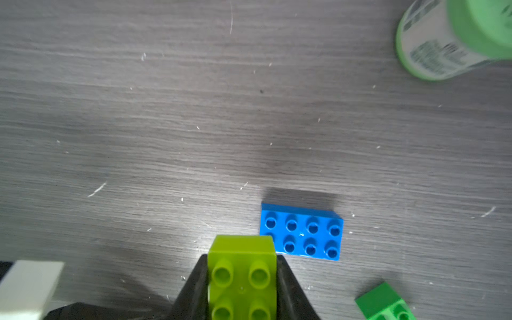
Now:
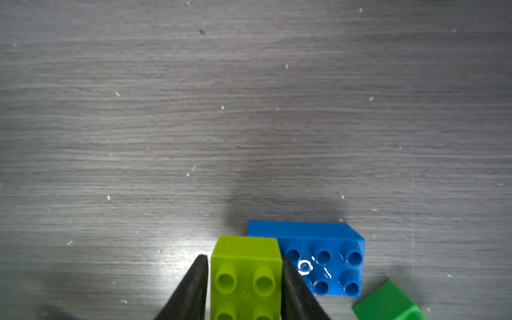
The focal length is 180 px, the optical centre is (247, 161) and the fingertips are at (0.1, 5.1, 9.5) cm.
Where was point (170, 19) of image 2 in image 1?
[240, 81]
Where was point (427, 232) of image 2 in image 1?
[415, 248]
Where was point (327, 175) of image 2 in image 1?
[343, 198]
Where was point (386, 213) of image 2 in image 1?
[384, 231]
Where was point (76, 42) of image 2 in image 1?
[174, 90]
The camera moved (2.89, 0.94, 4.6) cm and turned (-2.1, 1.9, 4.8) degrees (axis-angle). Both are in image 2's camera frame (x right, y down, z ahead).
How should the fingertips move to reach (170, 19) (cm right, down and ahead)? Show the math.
Match in image 1: (240, 81)
Lens distortion: small
Without the rotation = (240, 81) rotated by (2.1, -1.9, -4.8) degrees = (227, 74)
Shift in x = 227 - 170 = 57 px
Pixels from centre = 227 - 247 = -20 px
Depth = (focal length * move right - pixels from centre * move ahead) / shift = (180 * 2.89 - (-20) * 4.6) / 57 = (520.2 - (-92)) / 57 = 612.2 / 57 = 10.7 cm
Right of the camera ~ -4.6 cm
Down from the camera ~ -7.9 cm
Offset = (right, down, depth) - fingertips = (-4.6, -7.9, 10.7) - (0.1, 5.1, 9.5) = (-4.7, -13.0, 1.2) cm
Would closing now pinch that exact spot? no
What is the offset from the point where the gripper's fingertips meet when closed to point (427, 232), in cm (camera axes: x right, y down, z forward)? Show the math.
Match in image 1: (415, 248)
Lens distortion: small
Without the rotation = (415, 248) rotated by (2.1, -1.9, -4.8) degrees = (408, 224)
Shift in x = 408 - 427 = -19 px
Pixels from centre = 408 - 247 = 161 px
Depth = (focal length * move right - pixels from centre * move ahead) / shift = (180 * 2.89 - 161 * 4.6) / (-19) = (520.2 - 740.6) / (-19) = -220.4 / (-19) = 11.6 cm
Right of the camera ~ 11.7 cm
Down from the camera ~ 4.3 cm
Offset = (right, down, depth) - fingertips = (11.7, 4.3, 11.6) - (0.1, 5.1, 9.5) = (11.6, -0.8, 2.1) cm
Would closing now pinch that exact spot? no
